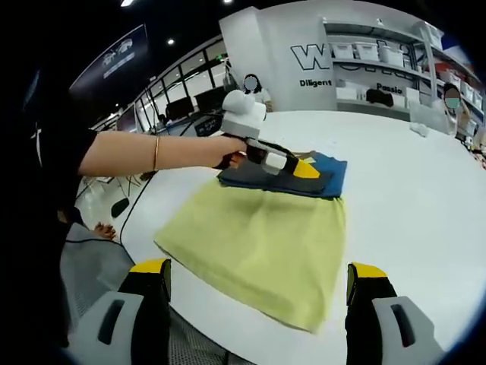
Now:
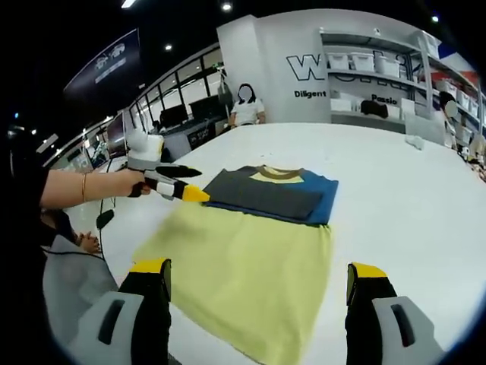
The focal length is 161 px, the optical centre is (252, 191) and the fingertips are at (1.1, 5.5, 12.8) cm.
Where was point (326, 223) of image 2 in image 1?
[339, 196]
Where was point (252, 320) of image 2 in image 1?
[277, 284]
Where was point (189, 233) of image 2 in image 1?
[211, 209]
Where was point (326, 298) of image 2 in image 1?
[343, 264]
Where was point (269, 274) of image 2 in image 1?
[291, 241]
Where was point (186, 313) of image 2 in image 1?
[211, 284]
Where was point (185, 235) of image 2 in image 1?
[208, 212]
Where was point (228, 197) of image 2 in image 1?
[248, 176]
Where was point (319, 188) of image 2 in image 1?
[330, 168]
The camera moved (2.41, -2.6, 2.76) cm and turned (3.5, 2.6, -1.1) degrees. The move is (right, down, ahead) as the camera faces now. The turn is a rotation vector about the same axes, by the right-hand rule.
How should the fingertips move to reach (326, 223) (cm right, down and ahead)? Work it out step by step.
Same point in image 1: (339, 196)
Lens distortion: too large to triangulate
Depth by eye: about 25.4 cm
Right of the camera: about 12.9 cm
Down from the camera: about 5.6 cm
Offset = (right, down, depth) - fingertips = (12.9, 5.6, 25.4) - (1.1, 5.5, 12.8) = (11.8, 0.1, 12.6) cm
Between the fingers? no
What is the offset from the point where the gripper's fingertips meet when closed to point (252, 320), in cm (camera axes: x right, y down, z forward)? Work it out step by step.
Same point in image 1: (277, 284)
Lens distortion: too large to triangulate
Depth by eye: about 15.1 cm
Right of the camera: about 0.0 cm
Down from the camera: about 15.9 cm
Offset = (right, down, depth) - fingertips = (0.0, 15.9, 15.1) - (1.1, 5.5, 12.8) = (-1.1, 10.4, 2.3) cm
Between the fingers? no
